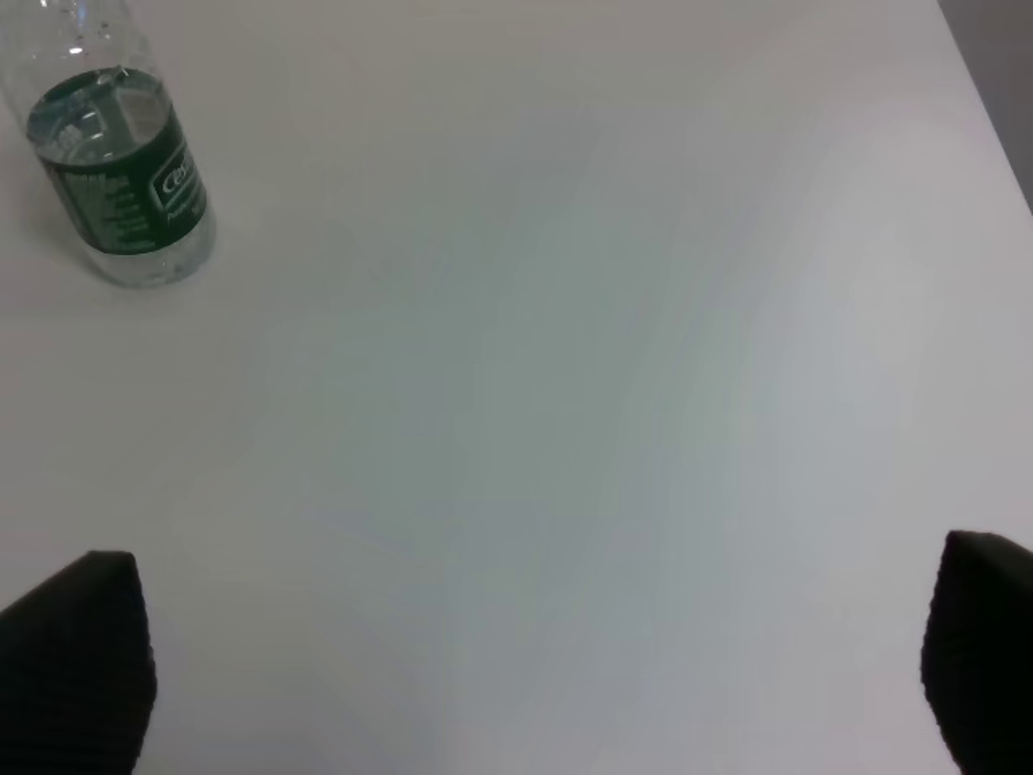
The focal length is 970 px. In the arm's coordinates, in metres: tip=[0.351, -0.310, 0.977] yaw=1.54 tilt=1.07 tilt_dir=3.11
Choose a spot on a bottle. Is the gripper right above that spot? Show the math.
Bottle: pixel (87, 97)
Where the gripper would land: below the picture
Offset right in the picture ≈ -0.164 m
Offset up in the picture ≈ 0.272 m
Picture right, in the arm's axes = (cos(yaw), sin(yaw)) = (cos(1.54), sin(1.54)) = (0.031, 1.000)
Picture up, in the arm's axes = (-sin(yaw), cos(yaw)) = (-1.000, 0.031)
Move = offset right × picture right + offset up × picture up = -0.164 × (0.031, 1.000) + 0.272 × (-1.000, 0.031) = (-0.277, -0.156) m
New position = tip + move = (0.351, -0.310) + (-0.277, -0.156) = (0.074, -0.466) m
Length of the move = √((-0.277)² + (-0.156)²) = 0.318 m
Lined up (within 0.02 m)? 0.318 ≥ 0.02, so no
